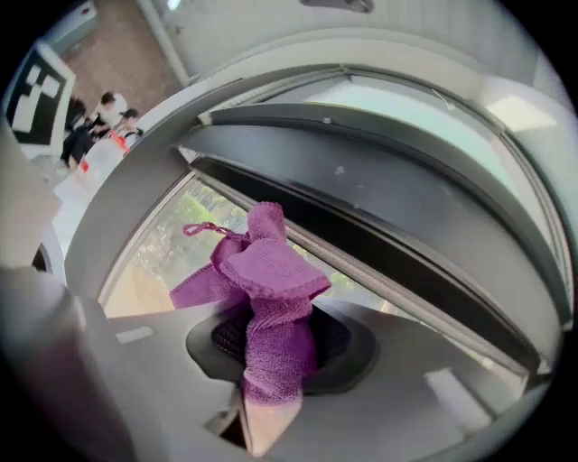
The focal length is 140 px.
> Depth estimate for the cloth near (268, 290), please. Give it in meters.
0.063 m
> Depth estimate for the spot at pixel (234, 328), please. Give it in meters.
0.065 m
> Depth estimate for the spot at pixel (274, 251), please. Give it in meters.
0.081 m
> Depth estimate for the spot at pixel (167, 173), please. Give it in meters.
0.208 m
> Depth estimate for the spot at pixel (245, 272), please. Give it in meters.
0.069 m
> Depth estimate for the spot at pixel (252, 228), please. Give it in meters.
0.095 m
